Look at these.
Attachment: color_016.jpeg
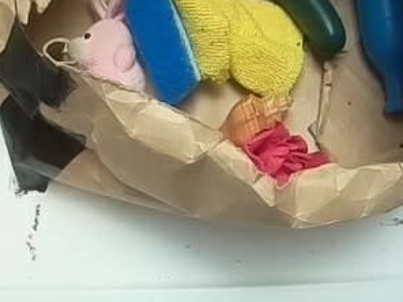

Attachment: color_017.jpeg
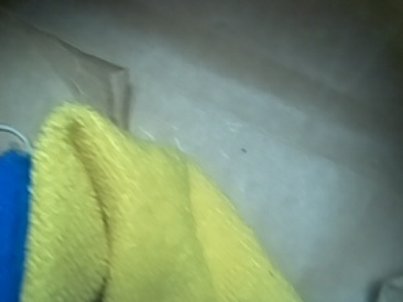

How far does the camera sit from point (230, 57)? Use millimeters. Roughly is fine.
151 millimetres.

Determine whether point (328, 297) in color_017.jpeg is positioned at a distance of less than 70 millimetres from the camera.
No.

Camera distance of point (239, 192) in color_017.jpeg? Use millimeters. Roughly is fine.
147 millimetres.

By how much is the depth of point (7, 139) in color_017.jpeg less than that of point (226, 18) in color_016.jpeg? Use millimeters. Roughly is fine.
137 millimetres.

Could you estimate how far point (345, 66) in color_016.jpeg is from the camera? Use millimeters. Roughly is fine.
312 millimetres.

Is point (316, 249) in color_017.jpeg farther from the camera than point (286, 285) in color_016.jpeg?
No.

